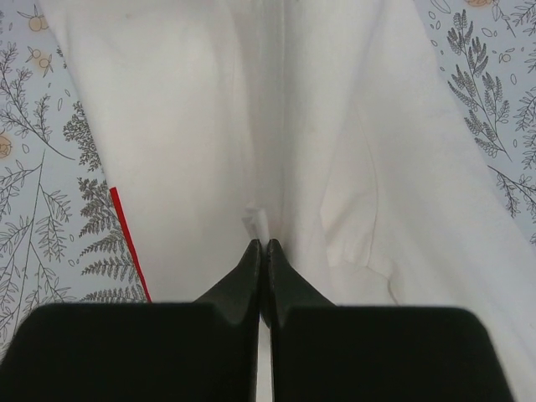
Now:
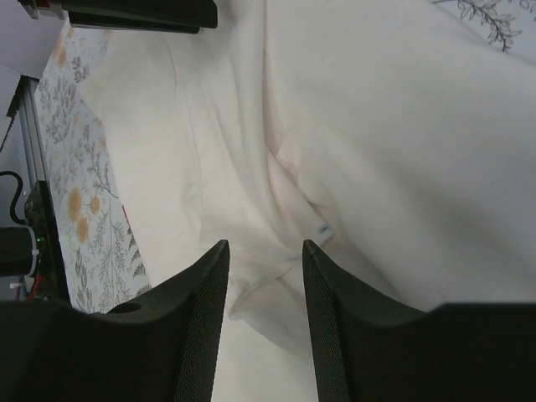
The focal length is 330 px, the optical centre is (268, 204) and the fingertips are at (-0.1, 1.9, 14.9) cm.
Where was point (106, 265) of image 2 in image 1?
[13, 244]
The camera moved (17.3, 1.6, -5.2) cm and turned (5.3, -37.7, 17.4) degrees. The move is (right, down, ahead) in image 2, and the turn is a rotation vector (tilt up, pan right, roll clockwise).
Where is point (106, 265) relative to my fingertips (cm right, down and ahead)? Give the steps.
Same point in image 1: (13, 244)
Lens distortion: small
Without the rotation = (13, 244) rotated by (-5.3, 37.7, -17.4) degrees = (286, 296)
Parallax in x = 286 − 106 = 180 px
Pixels from centre = 286 − 268 = 18 px
Depth = (focal length × move right − pixels from centre × move ahead) / parallax = (330 × 17.3 − 18 × (-5.2)) / 180 = (5709 − (-93.6)) / 180 = 5802.6 / 180 = 32.2 cm
Right of the camera = (x − centre x) × depth / focal length = (106 − 268) × 32.2 / 330 = -15.8 cm
Down from the camera = (y − centre y) × depth / focal length = (265 − 204) × 32.2 / 330 = 6.0 cm
From the fingertips = (right, down, depth) − fingertips = (-15.8, 6.0, 32.2) − (-0.1, 1.9, 14.9) = (-15.7, 4.1, 17.3) cm
Between the fingers? no
